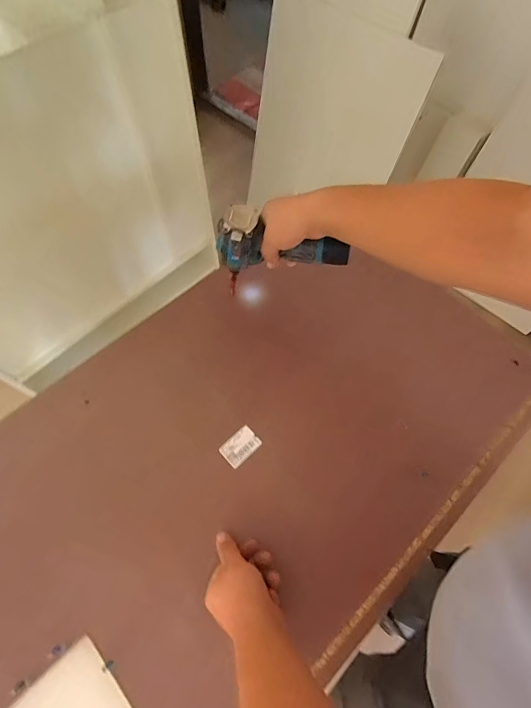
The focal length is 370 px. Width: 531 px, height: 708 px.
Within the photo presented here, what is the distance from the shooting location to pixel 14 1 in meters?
0.982

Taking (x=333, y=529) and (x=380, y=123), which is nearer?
(x=333, y=529)

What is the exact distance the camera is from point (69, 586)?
0.566 m

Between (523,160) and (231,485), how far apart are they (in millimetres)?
1646

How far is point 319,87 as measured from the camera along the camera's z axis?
1.212m

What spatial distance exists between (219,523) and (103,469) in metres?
0.247

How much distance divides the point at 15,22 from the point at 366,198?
3.925 feet

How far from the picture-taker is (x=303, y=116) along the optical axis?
1375 millimetres

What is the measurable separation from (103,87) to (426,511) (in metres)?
1.139

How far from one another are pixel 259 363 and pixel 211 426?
0.564 feet

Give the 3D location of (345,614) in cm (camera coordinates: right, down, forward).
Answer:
(14.0, 45.7, 63.9)

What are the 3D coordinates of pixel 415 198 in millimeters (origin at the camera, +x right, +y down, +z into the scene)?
(163, -168, 399)

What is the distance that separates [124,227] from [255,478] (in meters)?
0.887

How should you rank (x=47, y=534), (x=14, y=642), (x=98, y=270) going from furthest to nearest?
(x=98, y=270), (x=47, y=534), (x=14, y=642)

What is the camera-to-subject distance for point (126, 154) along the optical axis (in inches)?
39.43

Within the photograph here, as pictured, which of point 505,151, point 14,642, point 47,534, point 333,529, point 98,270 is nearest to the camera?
point 14,642

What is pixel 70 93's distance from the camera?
33.15 inches

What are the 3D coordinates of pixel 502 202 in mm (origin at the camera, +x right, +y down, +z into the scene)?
(219, -139, 338)

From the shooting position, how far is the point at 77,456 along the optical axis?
2.324ft

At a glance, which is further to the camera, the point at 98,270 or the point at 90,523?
the point at 98,270

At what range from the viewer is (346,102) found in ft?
3.877

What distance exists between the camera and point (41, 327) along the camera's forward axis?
3.893 ft

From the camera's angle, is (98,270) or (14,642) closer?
(14,642)
